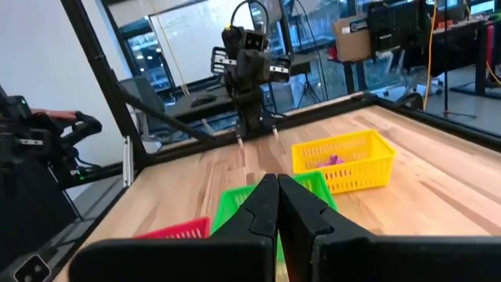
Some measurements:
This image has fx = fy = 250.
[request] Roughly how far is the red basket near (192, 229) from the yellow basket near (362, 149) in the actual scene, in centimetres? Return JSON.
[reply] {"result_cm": 32.7}
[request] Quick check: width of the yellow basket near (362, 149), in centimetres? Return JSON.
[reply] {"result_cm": 16.0}
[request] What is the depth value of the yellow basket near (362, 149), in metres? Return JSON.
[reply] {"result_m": 0.464}
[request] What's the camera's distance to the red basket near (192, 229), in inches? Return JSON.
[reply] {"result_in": 13.5}
